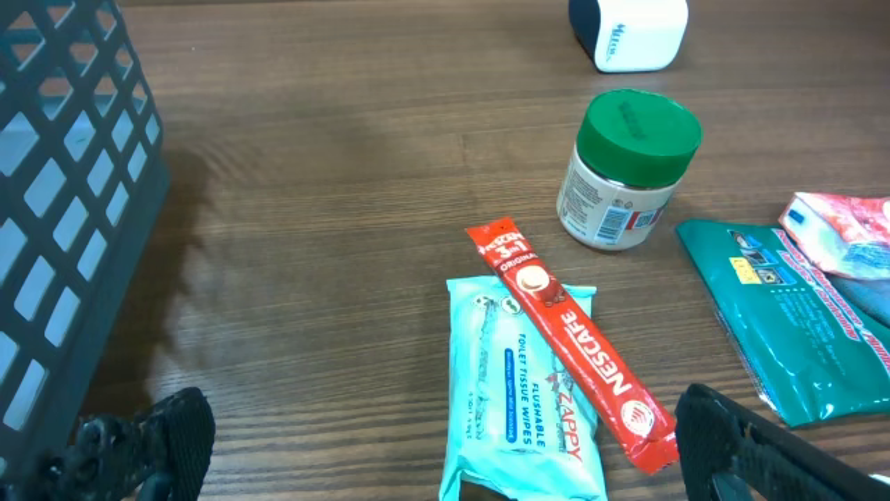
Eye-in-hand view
Does the green-lidded jar have a width larger than 30 millimetres? Yes
Estimate the actual length of the green-lidded jar. I need it in millimetres. A rough figure will do. Tell me briefly. Looks like 99 millimetres.
Which is nearer in depth, the red stick packet at (637, 419) or the green-lidded jar? Answer in a sentence. It's the red stick packet.
